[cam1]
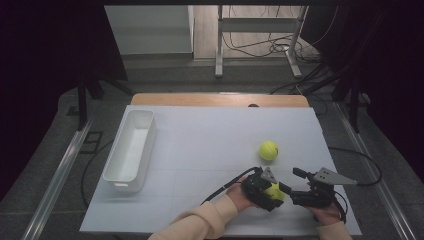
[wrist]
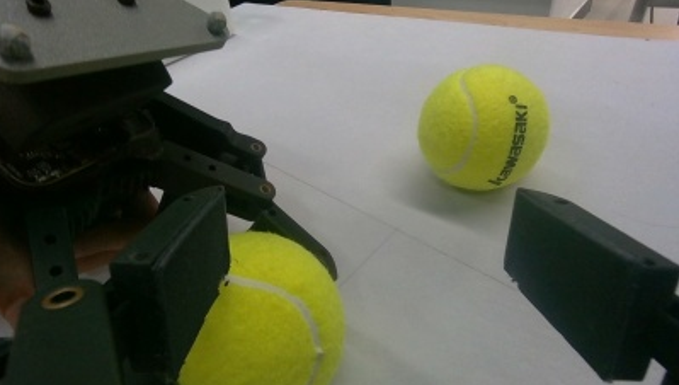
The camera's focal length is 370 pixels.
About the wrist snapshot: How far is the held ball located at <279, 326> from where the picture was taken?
11.0cm
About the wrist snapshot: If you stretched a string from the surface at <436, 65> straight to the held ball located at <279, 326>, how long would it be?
30.8cm
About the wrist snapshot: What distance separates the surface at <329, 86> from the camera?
35.1cm
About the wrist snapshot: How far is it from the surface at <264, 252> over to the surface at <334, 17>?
46.8cm
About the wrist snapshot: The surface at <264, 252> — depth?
11.9cm
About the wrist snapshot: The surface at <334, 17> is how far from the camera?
50.8cm
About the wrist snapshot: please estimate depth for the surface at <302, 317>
11.4cm
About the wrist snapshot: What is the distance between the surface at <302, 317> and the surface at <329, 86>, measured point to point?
27.5cm
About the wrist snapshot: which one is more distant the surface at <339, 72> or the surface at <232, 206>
the surface at <339, 72>
